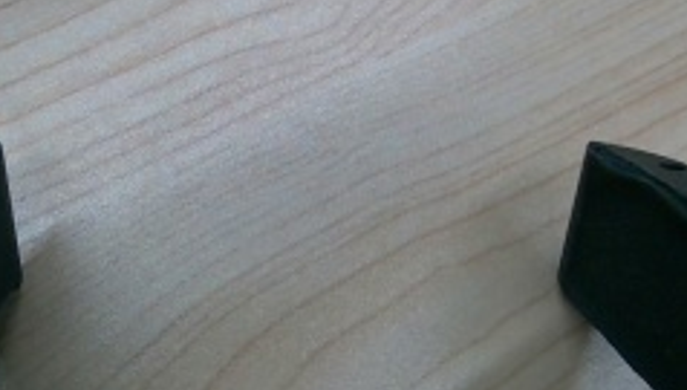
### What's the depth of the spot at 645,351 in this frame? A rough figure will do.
About 3 inches.

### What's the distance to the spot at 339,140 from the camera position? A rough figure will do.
About 5 inches.

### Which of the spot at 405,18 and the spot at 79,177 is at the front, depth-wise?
The spot at 79,177.

